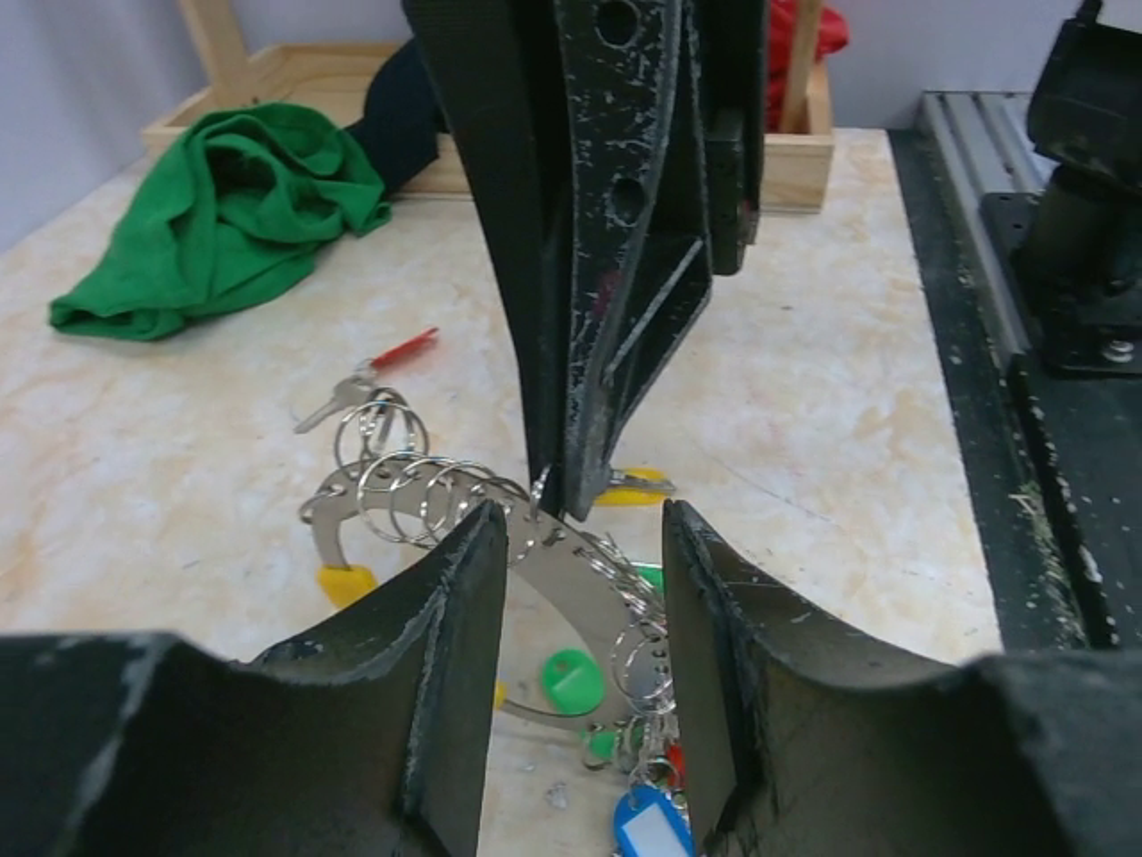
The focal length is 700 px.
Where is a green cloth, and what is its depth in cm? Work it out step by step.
Location: (227, 222)
Opposite edges: (61, 332), (345, 134)
Size in pixels = √((345 − 61)² + (332 − 134)²) = 346 px
True size ≈ 24.6 cm
Distance = focal length × true size ÷ size in pixels = 700 × 24.6 ÷ 346 = 49.8 cm
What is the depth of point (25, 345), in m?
0.465
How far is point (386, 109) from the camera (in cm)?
52.7
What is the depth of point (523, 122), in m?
0.131
